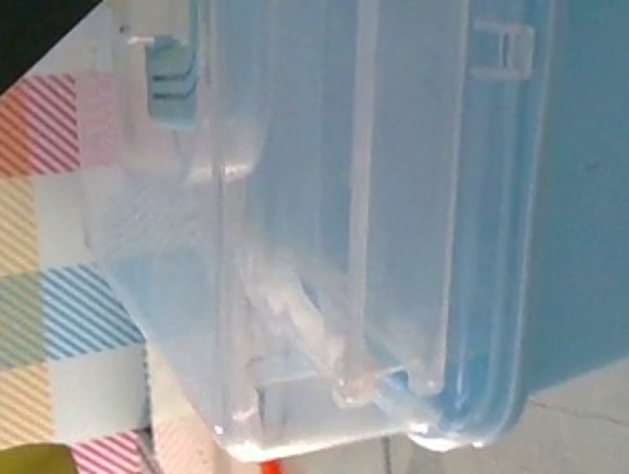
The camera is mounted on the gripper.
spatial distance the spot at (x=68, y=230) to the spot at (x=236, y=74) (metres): 0.66
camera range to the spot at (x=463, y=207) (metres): 0.15
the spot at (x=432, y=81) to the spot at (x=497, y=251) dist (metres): 0.04
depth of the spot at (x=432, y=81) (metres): 0.14
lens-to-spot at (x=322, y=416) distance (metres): 0.17
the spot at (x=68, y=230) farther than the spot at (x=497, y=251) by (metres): 0.63
